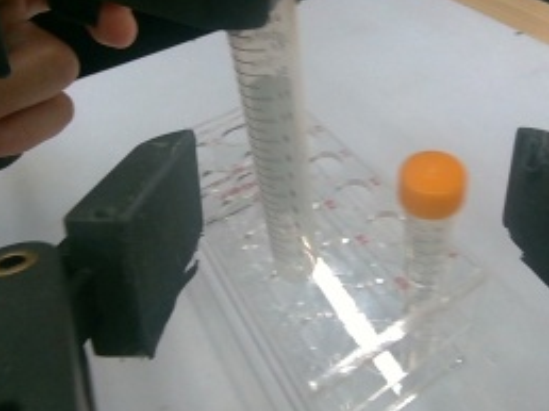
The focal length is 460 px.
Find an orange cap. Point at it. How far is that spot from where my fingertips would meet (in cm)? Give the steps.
Where the fingertips would meet: at (357, 191), depth: about 11.2 cm
Orange cap: at (433, 171), depth: about 14.2 cm
Ahead = object depth - fingertip depth = 14.2 - 11.2 = 3.0 cm
Right of the fingertips: about 2.6 cm
Down from the fingertips: about -0.4 cm
Straight-line distance = sqrt(ahead^2 + right^2 + down^2) = sqrt(3.0^2 + 2.6^2 + (-0.4)^2) = 4.0 cm
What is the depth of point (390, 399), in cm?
20.4
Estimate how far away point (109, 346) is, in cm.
7.3
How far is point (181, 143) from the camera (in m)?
0.091
